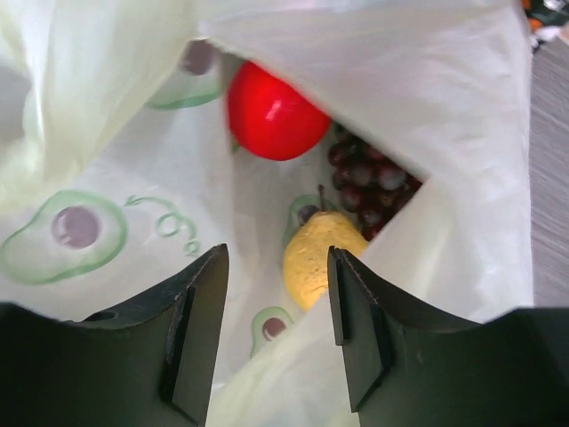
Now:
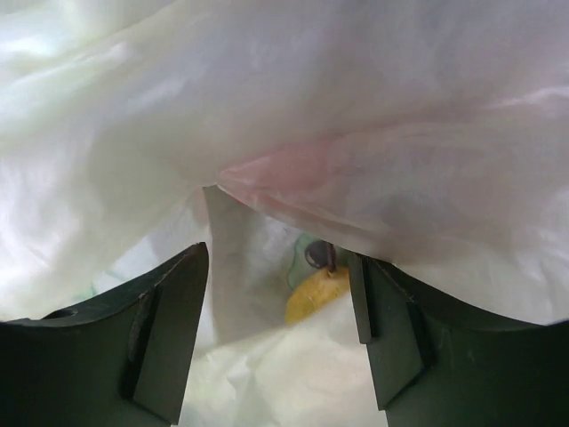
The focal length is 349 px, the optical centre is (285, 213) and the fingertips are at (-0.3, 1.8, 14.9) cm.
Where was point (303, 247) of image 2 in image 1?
[296, 211]
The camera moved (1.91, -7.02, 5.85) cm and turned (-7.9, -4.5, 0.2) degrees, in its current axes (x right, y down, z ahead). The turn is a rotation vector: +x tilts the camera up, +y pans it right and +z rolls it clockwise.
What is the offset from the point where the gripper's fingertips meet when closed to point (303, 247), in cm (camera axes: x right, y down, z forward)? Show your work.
Same point in image 1: (296, 211)
Lens distortion: small
With the camera's turn undone = (296, 211) rotated by (7.9, 4.5, -0.2) degrees = (324, 162)
Shift in y = 162 - 247 = -85 px
Pixels from centre = 162 - 213 = -51 px
Depth = (focal length × move down - pixels from centre × move ahead) / shift = (349 × (-7.02) - (-51) × 5.85) / (-85) = (-2449.98 - (-298.35)) / (-85) = -2151.63 / (-85) = 25.3 cm
Right of the camera = (x - centre x) × depth / focal length = (303 - 285) × 25.3 / 349 = 1.3 cm
Down from the camera = (y - centre y) × depth / focal length = (247 - 213) × 25.3 / 349 = 2.5 cm
Offset = (right, down, depth) - fingertips = (1.3, 2.5, 25.3) - (-0.3, 1.8, 14.9) = (1.6, 0.7, 10.4) cm
Would closing now pinch that exact spot? no
